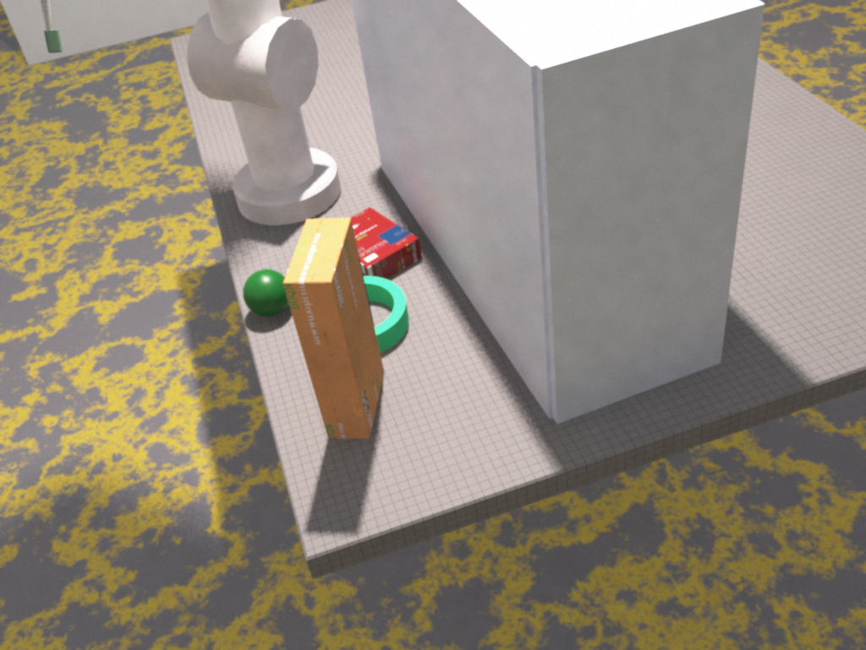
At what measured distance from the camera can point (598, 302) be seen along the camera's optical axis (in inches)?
28.87

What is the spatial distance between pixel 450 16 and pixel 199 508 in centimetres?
120.5

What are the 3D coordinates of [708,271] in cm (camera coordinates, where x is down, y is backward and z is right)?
(-4.4, -75.8, 22.7)

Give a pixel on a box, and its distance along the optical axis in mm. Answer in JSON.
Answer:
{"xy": [336, 326], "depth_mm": 732}

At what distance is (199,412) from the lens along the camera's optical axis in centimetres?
186.2

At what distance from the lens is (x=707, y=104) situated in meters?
0.652

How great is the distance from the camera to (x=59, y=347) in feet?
6.795

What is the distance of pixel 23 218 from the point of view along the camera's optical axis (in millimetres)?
2503

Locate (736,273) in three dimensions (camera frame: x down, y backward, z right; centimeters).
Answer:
(-5.2, -92.8, 30.6)

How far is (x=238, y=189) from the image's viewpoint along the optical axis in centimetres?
109.5

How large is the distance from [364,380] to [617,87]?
334mm

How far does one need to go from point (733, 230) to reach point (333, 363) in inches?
13.46

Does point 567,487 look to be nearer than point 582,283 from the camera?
No

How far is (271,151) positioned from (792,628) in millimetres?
1022

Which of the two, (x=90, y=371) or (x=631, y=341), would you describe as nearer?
(x=631, y=341)

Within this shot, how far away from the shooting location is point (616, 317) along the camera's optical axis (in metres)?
0.752

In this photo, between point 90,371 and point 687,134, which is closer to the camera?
point 687,134

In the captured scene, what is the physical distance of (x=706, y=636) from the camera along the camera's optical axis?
4.518ft
